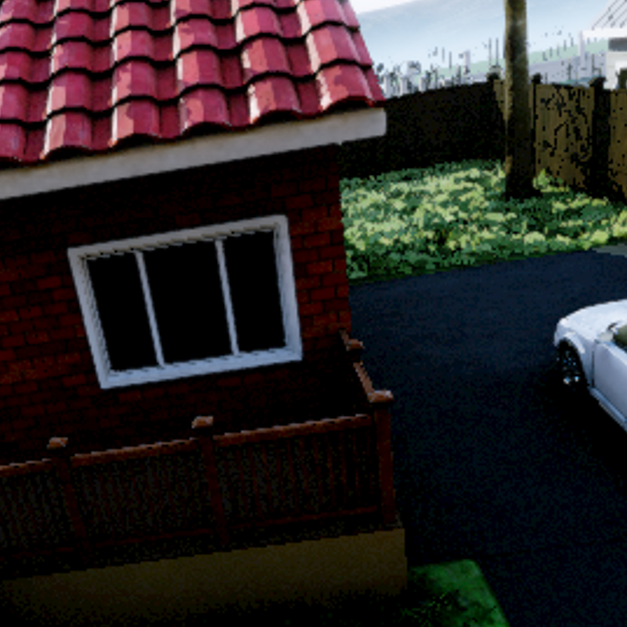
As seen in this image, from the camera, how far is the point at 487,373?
10079 millimetres

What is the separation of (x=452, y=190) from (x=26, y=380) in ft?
49.8

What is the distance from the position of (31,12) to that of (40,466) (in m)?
4.46

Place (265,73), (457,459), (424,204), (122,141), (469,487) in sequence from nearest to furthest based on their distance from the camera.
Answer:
(122,141) < (265,73) < (469,487) < (457,459) < (424,204)

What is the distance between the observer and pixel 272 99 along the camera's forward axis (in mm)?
6057

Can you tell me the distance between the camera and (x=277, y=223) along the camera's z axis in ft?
22.7

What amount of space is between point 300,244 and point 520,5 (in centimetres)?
1285

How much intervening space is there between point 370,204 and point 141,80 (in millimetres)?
14102

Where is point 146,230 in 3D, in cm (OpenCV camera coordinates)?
(-154, -73, 681)

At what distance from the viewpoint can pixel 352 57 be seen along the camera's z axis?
20.9ft

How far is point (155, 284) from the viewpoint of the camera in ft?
22.9

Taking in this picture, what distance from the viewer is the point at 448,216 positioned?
1796cm

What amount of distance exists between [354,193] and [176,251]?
15.8 m

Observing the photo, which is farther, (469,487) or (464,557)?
(469,487)

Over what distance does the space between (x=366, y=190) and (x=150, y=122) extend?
1663cm

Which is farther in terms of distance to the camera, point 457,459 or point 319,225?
point 457,459

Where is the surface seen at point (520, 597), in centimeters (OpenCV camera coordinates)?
(163, 228, 597)

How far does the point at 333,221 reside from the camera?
702 centimetres

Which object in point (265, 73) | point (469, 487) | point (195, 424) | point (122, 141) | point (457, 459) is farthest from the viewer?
point (457, 459)

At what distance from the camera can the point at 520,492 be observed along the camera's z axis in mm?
7376

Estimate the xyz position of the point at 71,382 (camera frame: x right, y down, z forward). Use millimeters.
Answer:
(-2407, 685, 7145)

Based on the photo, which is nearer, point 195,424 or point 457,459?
point 195,424

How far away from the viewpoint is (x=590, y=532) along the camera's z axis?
6.70 meters
